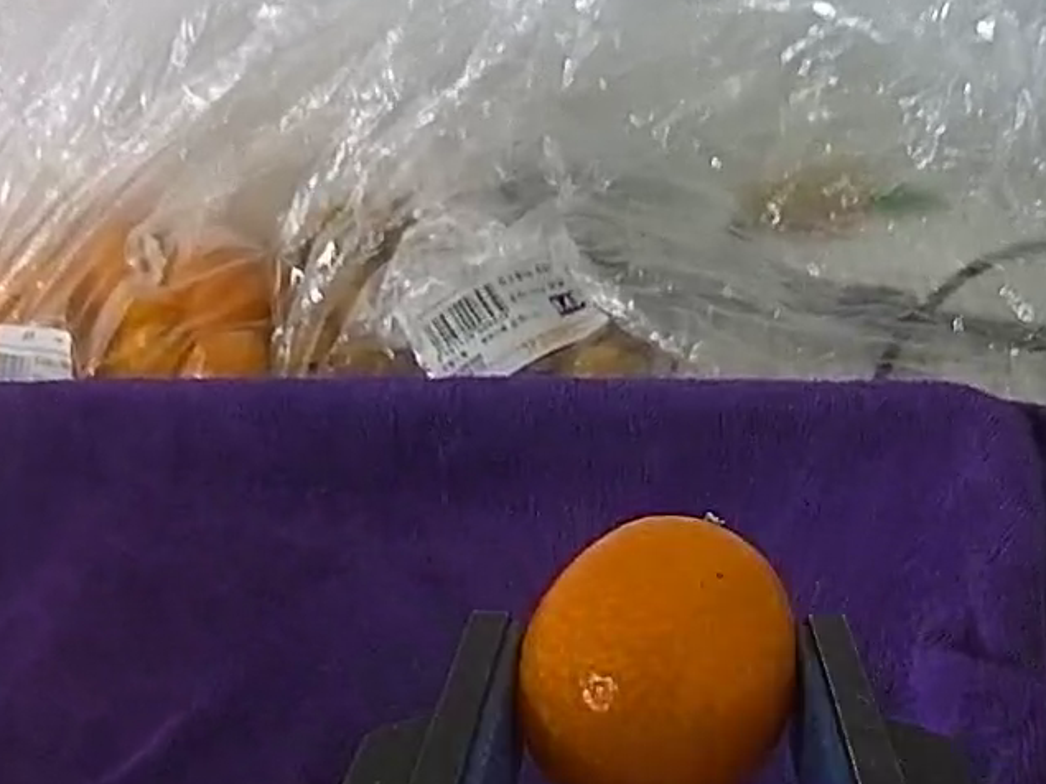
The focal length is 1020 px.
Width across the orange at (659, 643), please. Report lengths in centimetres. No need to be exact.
3

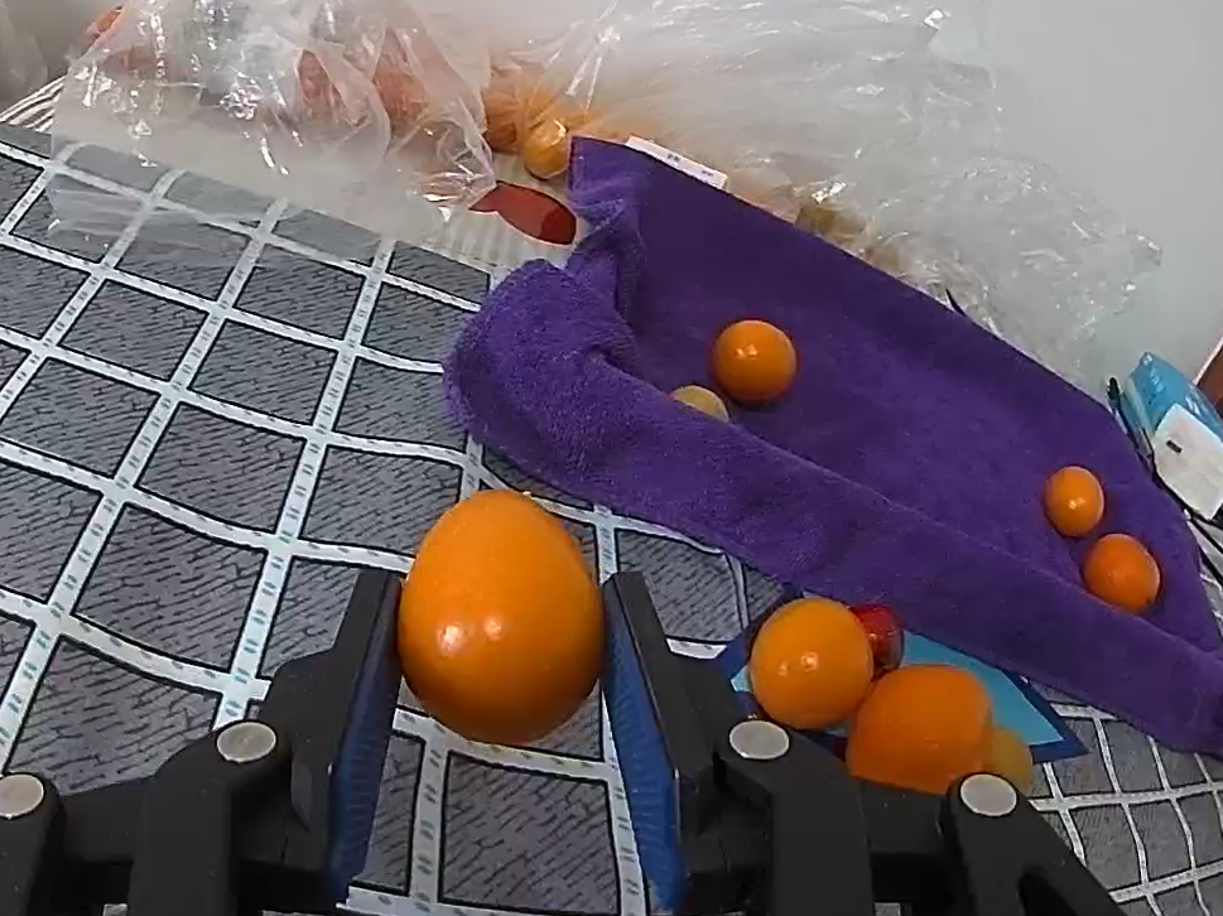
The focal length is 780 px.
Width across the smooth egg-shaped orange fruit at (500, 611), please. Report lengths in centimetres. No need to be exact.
3

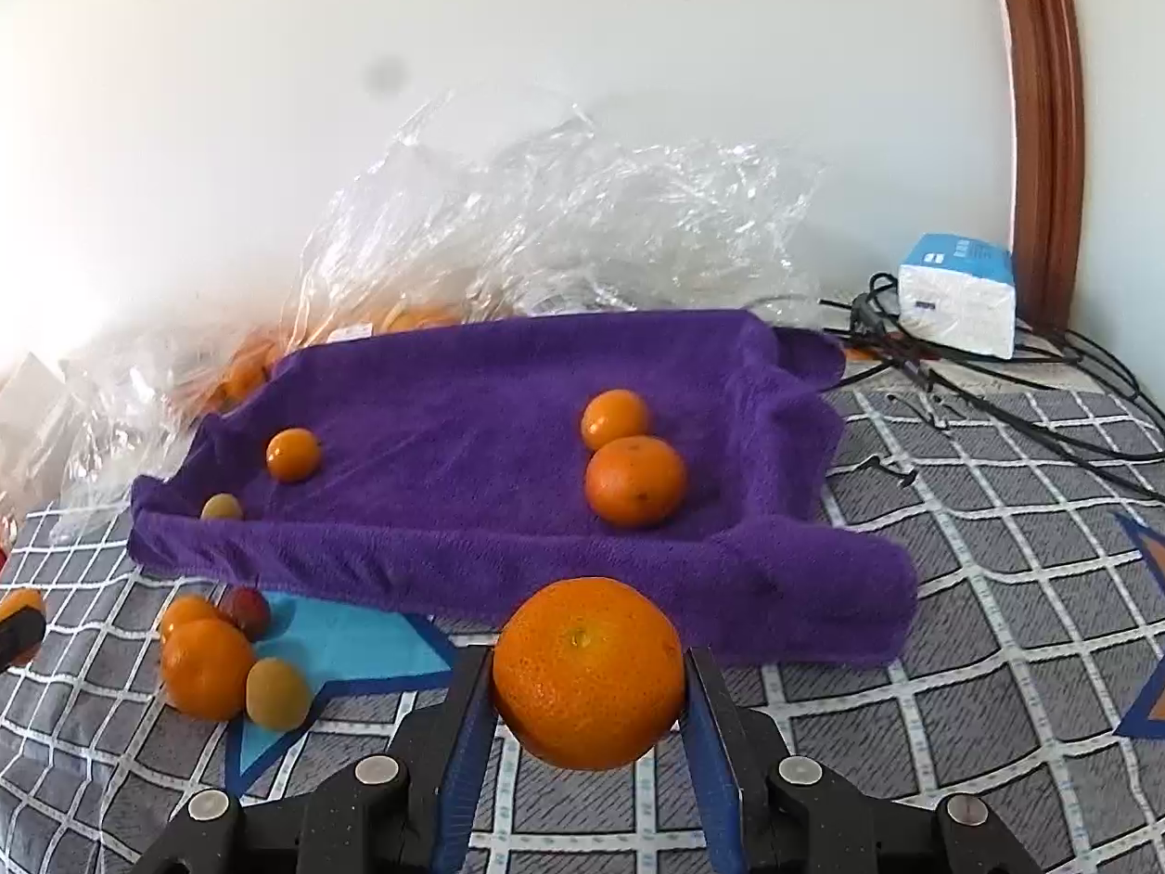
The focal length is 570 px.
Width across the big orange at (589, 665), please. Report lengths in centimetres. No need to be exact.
4

